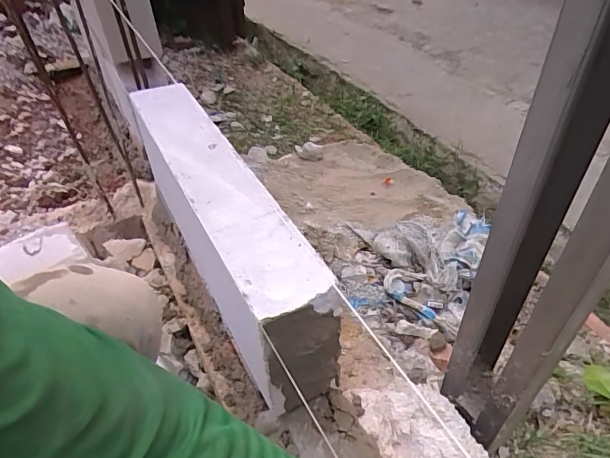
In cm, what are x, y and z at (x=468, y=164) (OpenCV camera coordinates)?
(55.3, -21.6, 143.2)

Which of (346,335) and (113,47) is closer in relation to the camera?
(346,335)

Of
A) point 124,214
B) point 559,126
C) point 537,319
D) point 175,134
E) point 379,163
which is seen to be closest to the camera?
point 559,126

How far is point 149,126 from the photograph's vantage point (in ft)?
2.390

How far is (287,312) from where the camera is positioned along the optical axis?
447mm

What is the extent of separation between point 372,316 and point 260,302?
426mm

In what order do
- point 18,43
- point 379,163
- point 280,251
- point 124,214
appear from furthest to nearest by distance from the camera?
point 18,43, point 379,163, point 124,214, point 280,251

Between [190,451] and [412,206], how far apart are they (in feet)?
2.983

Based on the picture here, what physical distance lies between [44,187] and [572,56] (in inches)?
45.02

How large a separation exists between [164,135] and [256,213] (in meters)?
0.257

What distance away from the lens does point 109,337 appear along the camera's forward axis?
0.322 m

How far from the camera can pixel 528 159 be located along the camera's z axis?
0.366 meters

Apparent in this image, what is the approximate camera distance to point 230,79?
1.954m

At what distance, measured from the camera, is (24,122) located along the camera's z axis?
1.313 meters

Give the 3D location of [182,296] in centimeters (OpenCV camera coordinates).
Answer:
(-22.0, 12.3, 81.8)

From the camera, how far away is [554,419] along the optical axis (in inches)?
29.31

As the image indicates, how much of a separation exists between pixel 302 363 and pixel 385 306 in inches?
14.35

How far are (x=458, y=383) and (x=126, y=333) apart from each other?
1.578 ft

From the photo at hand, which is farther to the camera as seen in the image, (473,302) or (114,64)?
(114,64)

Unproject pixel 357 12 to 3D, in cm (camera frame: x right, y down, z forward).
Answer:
(31.2, -127.8, 256.6)

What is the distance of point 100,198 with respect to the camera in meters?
1.046

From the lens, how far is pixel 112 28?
0.863m

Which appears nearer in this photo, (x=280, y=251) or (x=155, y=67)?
(x=280, y=251)
